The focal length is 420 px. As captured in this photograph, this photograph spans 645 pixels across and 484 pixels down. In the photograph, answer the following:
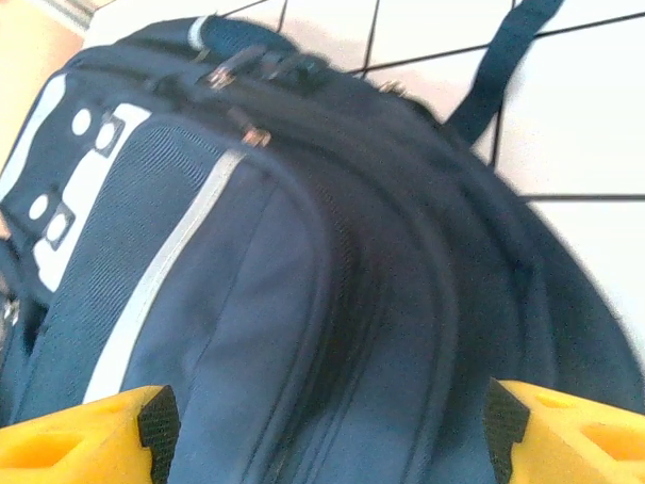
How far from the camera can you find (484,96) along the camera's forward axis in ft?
0.839

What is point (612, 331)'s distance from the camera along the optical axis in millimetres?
180

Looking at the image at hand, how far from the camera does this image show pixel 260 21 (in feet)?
1.316

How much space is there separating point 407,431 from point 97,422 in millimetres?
102

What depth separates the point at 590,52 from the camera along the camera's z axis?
229 millimetres

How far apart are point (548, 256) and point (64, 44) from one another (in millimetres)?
753

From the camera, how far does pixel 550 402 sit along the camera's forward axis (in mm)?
78

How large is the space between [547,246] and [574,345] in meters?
0.045

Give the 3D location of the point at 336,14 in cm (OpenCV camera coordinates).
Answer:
(1.2, -18.6, 34.6)

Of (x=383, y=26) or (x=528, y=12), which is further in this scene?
(x=383, y=26)

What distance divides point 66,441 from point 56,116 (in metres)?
0.299

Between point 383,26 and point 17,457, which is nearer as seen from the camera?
point 17,457

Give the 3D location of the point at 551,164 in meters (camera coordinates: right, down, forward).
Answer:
(0.123, -0.041, 0.225)

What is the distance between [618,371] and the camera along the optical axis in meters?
0.173

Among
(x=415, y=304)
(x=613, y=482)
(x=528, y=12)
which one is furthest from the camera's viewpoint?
(x=528, y=12)

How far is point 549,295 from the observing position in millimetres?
186

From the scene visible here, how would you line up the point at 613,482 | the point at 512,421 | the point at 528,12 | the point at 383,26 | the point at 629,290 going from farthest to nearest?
the point at 383,26
the point at 528,12
the point at 629,290
the point at 512,421
the point at 613,482

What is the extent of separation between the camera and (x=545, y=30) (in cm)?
24.6

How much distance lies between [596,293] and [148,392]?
18.8 cm

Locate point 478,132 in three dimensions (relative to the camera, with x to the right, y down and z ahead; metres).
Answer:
(0.093, -0.065, 0.252)

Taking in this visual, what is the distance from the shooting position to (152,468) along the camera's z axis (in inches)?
3.21

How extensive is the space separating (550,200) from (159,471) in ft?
0.711

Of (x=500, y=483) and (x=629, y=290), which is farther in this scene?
(x=629, y=290)
